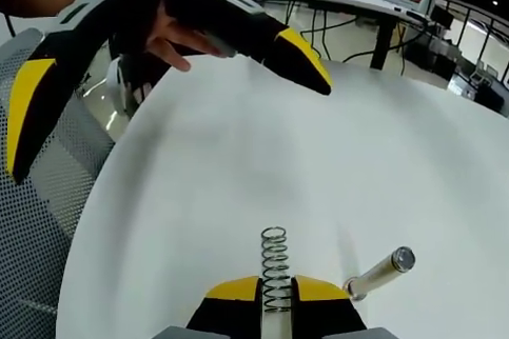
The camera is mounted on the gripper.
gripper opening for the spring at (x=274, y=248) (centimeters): 1.7
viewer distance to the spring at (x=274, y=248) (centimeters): 13.9
